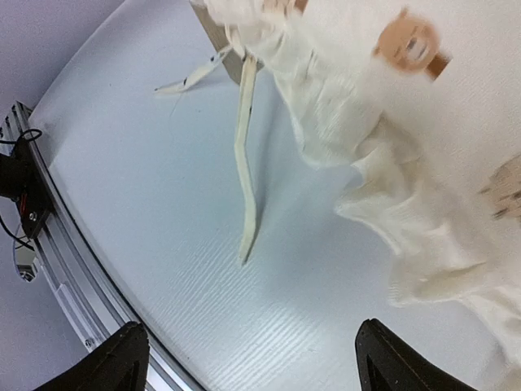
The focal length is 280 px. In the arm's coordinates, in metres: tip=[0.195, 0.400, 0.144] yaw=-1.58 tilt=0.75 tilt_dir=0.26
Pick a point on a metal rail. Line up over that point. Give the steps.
Metal rail: pixel (74, 276)
Spot straight below the gripper: (295, 296)
Error right in the picture ≈ -0.269 m
Error up in the picture ≈ 0.007 m
Picture right, in the arm's axes = (cos(yaw), sin(yaw)) = (cos(-1.58), sin(-1.58)) = (-0.009, -1.000)
Picture up, in the arm's axes = (-sin(yaw), cos(yaw)) = (1.000, -0.009)
Move = error right × picture right + error up × picture up = -0.269 × (-0.009, -1.000) + 0.007 × (1.000, -0.009) = (0.009, 0.269) m
Target = tip + move = (0.195, 0.400) + (0.009, 0.269) = (0.204, 0.669) m
Distance to move = √(0.009² + 0.269²) = 0.269 m
Lined up before moving (within 0.02 m)? 0.269 ≥ 0.02, so no
